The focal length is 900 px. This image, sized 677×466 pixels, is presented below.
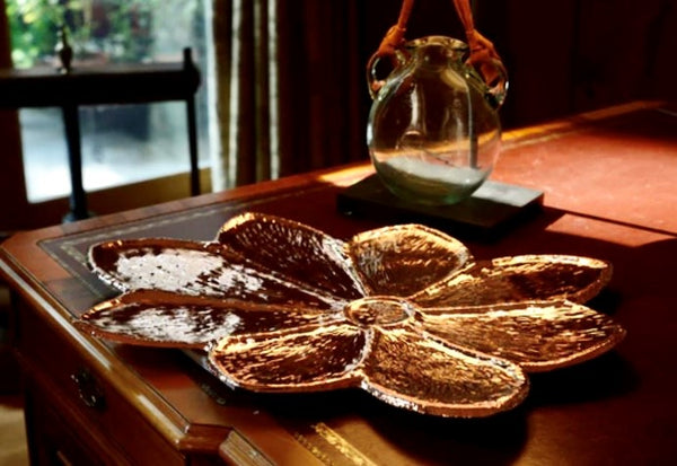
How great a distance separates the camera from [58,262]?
0.96 metres

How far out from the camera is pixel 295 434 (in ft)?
2.10

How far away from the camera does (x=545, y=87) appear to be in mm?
2412

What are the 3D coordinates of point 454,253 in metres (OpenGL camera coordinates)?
(0.12, -0.02, -0.93)

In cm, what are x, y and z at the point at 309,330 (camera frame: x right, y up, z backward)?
(-2, -8, -77)

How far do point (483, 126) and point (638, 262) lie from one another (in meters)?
0.22

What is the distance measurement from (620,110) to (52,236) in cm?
106

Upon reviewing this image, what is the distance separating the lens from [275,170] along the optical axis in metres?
2.47

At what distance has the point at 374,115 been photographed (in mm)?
1048

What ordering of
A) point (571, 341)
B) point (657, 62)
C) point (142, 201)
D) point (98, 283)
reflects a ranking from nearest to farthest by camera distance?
point (571, 341), point (98, 283), point (657, 62), point (142, 201)

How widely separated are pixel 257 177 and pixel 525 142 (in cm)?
123

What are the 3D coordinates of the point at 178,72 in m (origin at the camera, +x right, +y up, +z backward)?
(-0.38, 0.38, -2.14)

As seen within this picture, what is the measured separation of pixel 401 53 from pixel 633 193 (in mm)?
380

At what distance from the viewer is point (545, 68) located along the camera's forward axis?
2393mm

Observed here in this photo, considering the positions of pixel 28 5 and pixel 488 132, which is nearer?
pixel 488 132

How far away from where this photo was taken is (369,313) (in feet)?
2.64

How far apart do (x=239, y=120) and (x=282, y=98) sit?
13cm

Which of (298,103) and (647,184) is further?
(298,103)

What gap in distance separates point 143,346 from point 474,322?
286 millimetres

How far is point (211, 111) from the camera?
2.51 metres

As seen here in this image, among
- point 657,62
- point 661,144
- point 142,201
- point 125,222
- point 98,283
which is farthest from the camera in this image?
point 142,201

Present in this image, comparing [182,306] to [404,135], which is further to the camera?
[404,135]

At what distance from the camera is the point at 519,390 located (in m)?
0.65
